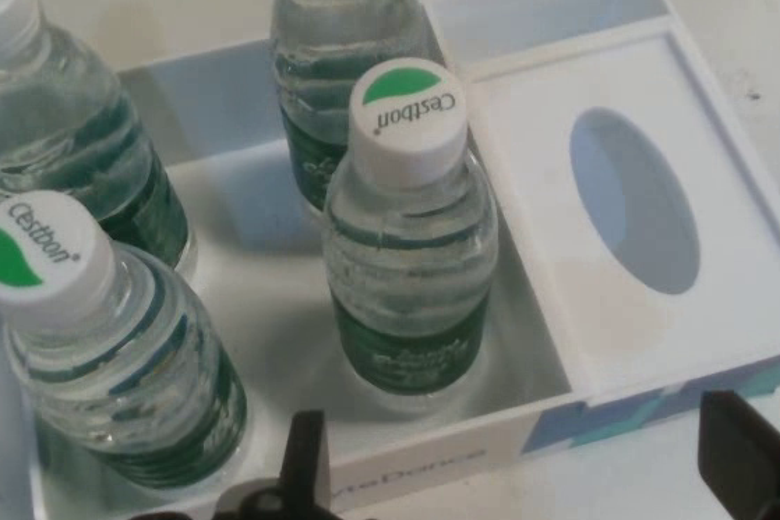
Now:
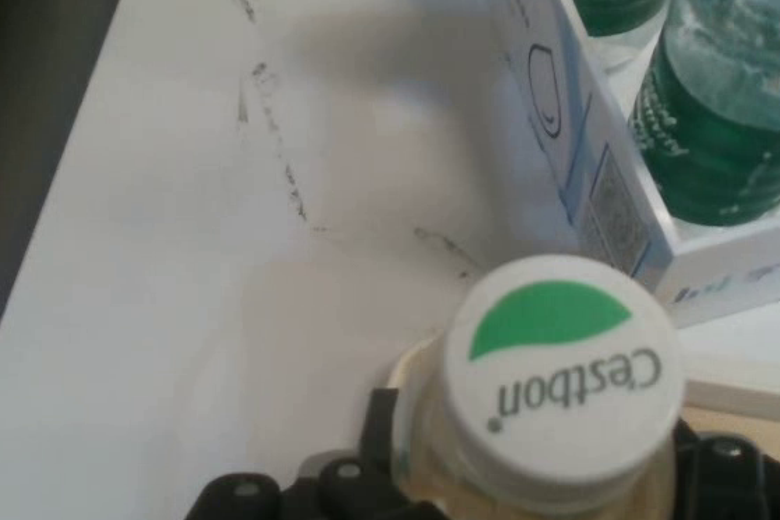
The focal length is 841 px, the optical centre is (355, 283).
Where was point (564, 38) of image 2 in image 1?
hidden
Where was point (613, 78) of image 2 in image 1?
hidden
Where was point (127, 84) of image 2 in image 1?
out of view
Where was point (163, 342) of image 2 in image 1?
out of view
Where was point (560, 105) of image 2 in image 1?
hidden
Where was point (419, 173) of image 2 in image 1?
out of view
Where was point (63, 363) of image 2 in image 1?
out of view
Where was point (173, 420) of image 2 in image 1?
out of view
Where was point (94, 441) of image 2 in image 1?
out of view
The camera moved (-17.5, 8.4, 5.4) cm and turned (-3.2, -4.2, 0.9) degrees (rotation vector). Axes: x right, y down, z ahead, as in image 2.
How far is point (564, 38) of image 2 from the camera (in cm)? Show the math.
Match in image 1: hidden, so can't triangulate
Estimated depth ≈ 28.7 cm
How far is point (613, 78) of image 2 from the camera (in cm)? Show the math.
Match in image 1: hidden, so can't triangulate
Estimated depth ≈ 35.7 cm
